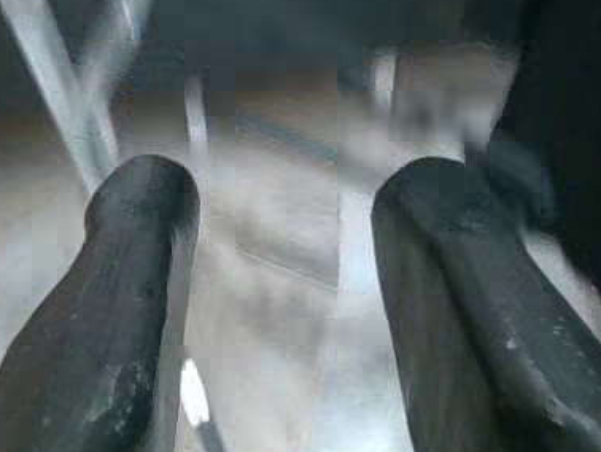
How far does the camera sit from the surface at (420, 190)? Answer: about 9.4cm
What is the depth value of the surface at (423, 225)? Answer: about 8.6cm
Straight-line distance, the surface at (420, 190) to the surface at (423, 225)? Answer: about 1.0cm
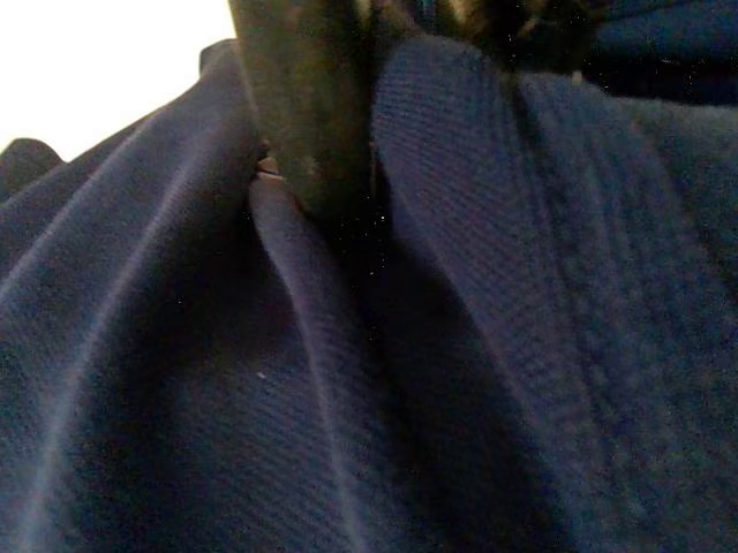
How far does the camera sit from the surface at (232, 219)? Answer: about 7.6cm
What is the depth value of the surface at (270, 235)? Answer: about 7.1cm
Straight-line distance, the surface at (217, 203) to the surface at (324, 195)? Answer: about 1.8cm
